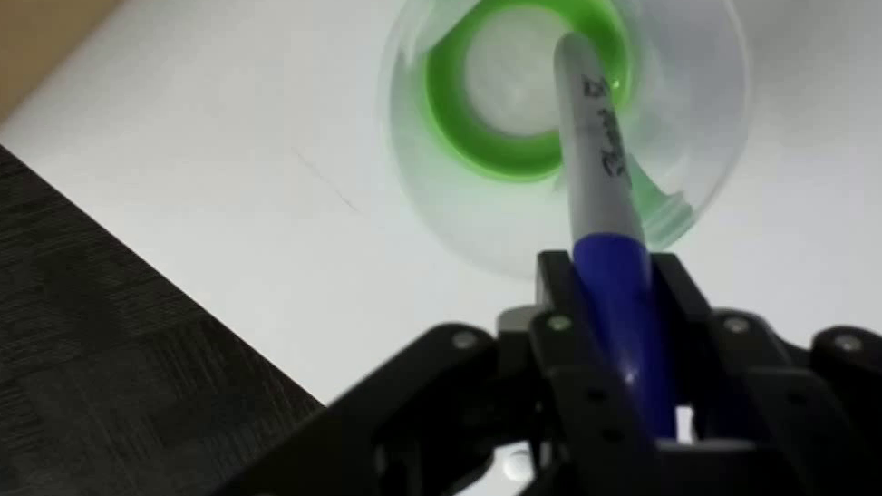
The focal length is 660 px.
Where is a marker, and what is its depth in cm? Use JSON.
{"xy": [609, 252], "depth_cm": 15.7}
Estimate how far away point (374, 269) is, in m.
0.242
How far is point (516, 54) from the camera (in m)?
0.225
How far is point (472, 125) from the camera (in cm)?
23.0
